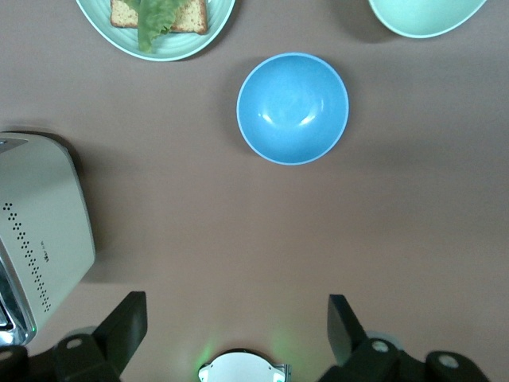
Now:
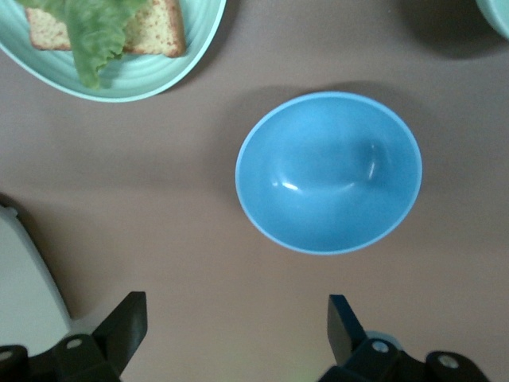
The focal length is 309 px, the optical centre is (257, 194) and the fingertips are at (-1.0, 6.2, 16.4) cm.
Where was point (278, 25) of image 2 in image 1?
[264, 18]
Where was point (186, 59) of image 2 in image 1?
[207, 36]
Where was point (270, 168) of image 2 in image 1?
[257, 107]
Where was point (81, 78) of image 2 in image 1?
[139, 45]
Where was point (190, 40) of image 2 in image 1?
[210, 25]
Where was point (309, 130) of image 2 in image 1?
[282, 78]
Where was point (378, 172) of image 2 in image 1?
[323, 110]
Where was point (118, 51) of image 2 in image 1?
[168, 26]
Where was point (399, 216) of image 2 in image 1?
[335, 139]
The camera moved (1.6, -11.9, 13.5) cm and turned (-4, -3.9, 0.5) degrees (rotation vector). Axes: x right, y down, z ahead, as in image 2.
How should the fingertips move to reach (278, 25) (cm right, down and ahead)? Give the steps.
In image 1: (264, 18)
Lens distortion: small
Corrected for the turn = (264, 18) rotated by (4, 3.9, -0.5) degrees = (284, -13)
Shift in y = -13 − 25 = -38 px
Pixels from centre = -13 − 194 = -207 px
Depth = (focal length × move down − pixels from centre × move ahead) / shift = (309 × (-11.9) − (-207) × 13.5) / (-38) = (-3677.1 − (-2794.5)) / (-38) = -882.6 / (-38) = 23.2 cm
Right of the camera = (x − centre x) × depth / focal length = (278 − 257) × 23.2 / 309 = 1.6 cm
Down from the camera = (y − centre y) × depth / focal length = (25 − 194) × 23.2 / 309 = -12.7 cm
From the fingertips = (right, down, depth) − fingertips = (1.6, -12.7, 23.2) − (-1.0, 6.2, 16.4) = (2.6, -18.9, 6.8) cm
Between the fingers? no
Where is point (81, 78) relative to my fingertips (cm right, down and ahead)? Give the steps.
In image 1: (139, 45)
Lens distortion: small
Corrected for the turn = (139, 45) rotated by (4, 3.9, -0.5) degrees = (157, 22)
Shift in x = 157 − 81 = 76 px
Pixels from centre = 157 − 257 = -100 px
Depth = (focal length × move right − pixels from centre × move ahead) / shift = (309 × 1.6 − (-100) × 13.5) / 76 = (494.4 − (-1350)) / 76 = 1844.4 / 76 = 24.3 cm
Right of the camera ≈ -14.0 cm
Down from the camera ≈ -9.2 cm
From the fingertips = (right, down, depth) − fingertips = (-14.0, -9.2, 24.3) − (-1.0, 6.2, 16.4) = (-13.0, -15.4, 7.9) cm
Between the fingers? no
